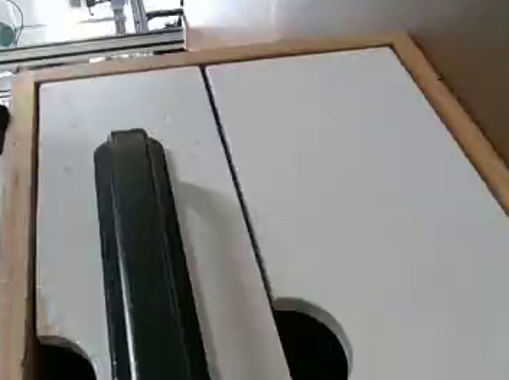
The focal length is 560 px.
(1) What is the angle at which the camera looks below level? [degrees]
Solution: 11 deg
